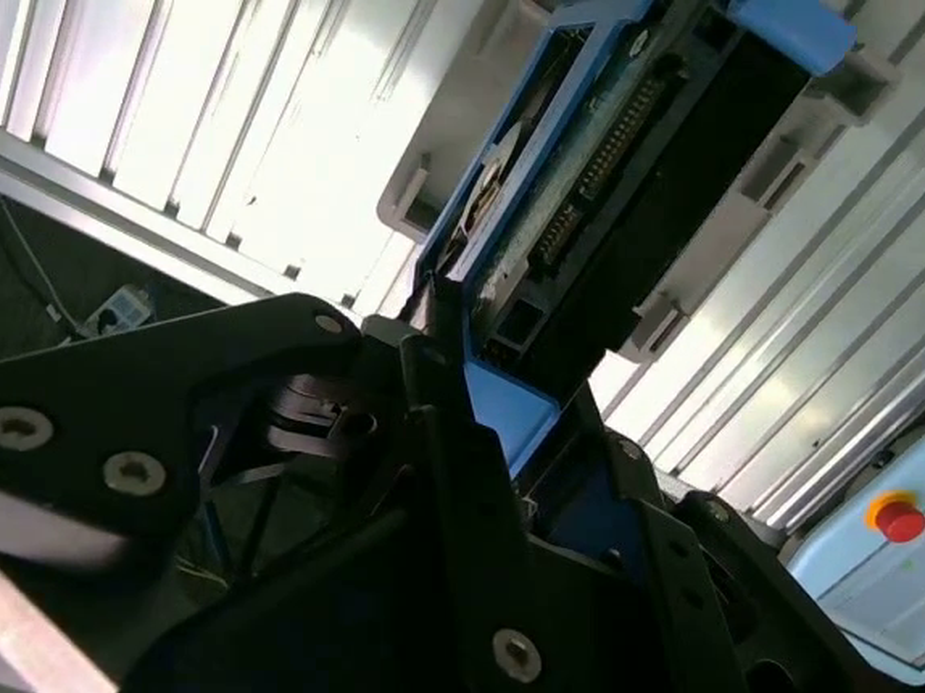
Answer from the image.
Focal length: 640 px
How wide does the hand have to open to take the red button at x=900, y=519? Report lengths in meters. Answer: 0.028 m
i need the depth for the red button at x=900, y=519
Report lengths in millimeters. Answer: 443 mm
